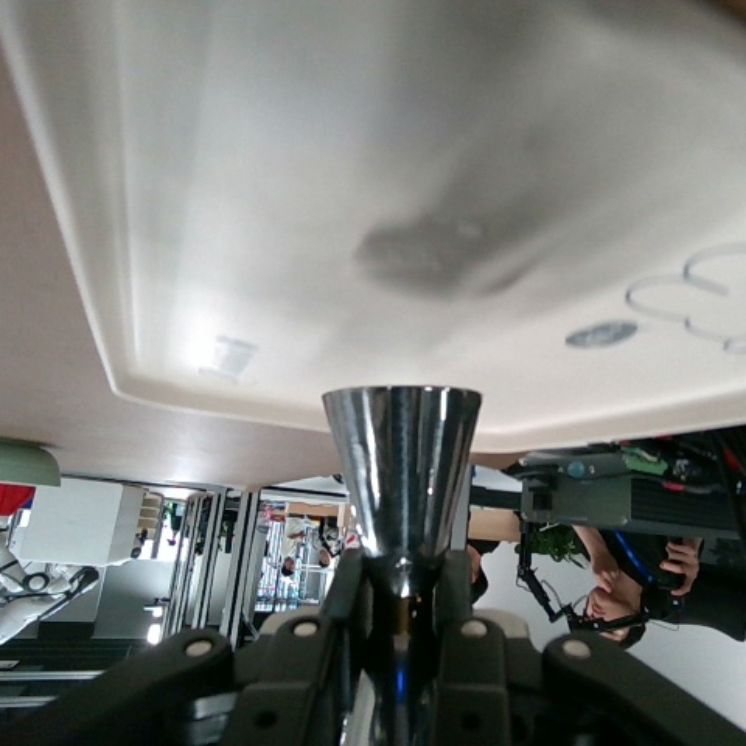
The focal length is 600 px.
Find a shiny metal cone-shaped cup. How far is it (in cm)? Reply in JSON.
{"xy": [403, 435], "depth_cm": 13.2}
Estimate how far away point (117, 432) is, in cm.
59.5
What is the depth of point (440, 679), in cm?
9.6
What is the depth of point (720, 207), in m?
0.113
